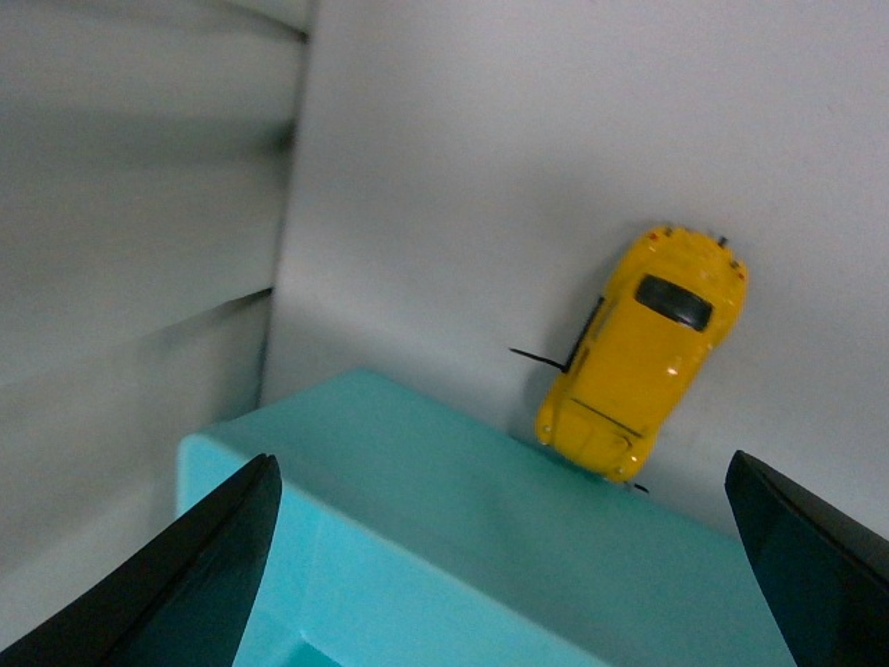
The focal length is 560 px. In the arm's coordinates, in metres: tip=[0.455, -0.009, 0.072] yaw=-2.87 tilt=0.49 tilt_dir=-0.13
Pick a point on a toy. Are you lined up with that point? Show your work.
Toy: pixel (639, 355)
Spot straight below the gripper: (605, 313)
Offset right in the picture: about 0.014 m
Offset up in the picture: about -0.012 m
Picture right, in the arm's axes = (cos(yaw), sin(yaw)) = (cos(-2.87), sin(-2.87)) = (-0.963, -0.268)
Picture up, in the arm's axes = (-sin(yaw), cos(yaw)) = (0.268, -0.963)
Move = offset right * picture right + offset up * picture up = 0.014 * (-0.963, -0.268) + (-0.012) * (0.268, -0.963) = (-0.017, 0.008) m
New position = tip + move = (0.455, -0.009) + (-0.017, 0.008) = (0.438, -0.001) m
Distance to move = sqrt((-0.017)^2 + 0.008^2) = 0.019 m
Lined up (within 0.02 m)? 0.019 < 0.02, so yes
